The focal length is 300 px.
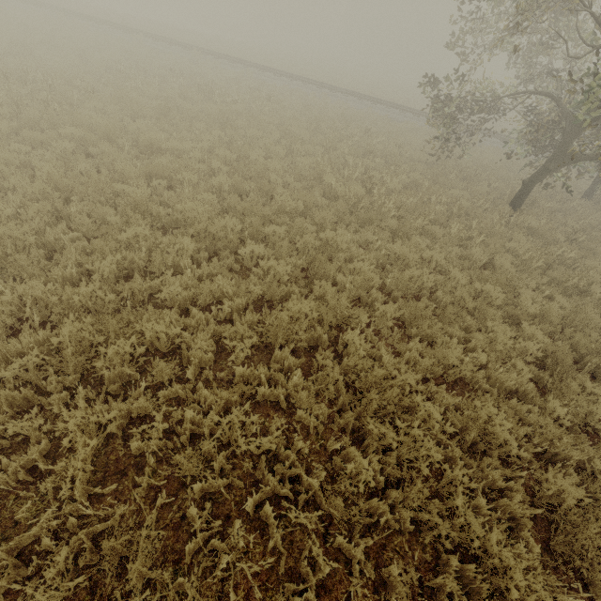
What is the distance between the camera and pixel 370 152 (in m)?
12.7

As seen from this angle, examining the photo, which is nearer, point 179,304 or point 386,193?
point 179,304

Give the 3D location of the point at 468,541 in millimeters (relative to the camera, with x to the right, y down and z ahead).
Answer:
(1817, 2611, 3258)

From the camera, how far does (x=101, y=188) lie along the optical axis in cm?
705

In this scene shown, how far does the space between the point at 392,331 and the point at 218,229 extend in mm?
4101

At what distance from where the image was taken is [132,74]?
13.9m

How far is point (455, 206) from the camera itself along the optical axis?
1052cm

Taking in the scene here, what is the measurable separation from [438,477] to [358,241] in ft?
18.6

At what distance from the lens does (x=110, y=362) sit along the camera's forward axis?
399cm

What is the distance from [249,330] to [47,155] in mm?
7730

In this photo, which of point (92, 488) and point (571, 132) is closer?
point (92, 488)

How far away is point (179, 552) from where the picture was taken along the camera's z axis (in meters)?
3.01

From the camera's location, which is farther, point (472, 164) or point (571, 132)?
point (472, 164)

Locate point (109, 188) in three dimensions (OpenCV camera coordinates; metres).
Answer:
(-4.50, -2.64, 7.08)

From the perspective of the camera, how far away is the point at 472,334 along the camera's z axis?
19.7 feet

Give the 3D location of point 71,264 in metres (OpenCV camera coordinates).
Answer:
(-3.90, -0.62, 5.12)

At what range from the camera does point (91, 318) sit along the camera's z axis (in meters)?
4.19

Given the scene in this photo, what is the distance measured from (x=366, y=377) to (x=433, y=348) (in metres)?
1.66

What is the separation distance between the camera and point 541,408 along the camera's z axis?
514cm

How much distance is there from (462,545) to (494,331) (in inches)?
161

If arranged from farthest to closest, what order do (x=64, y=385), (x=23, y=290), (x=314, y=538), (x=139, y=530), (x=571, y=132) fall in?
1. (x=571, y=132)
2. (x=23, y=290)
3. (x=64, y=385)
4. (x=314, y=538)
5. (x=139, y=530)

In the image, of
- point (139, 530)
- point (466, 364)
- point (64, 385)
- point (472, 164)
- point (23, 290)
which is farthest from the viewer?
point (472, 164)
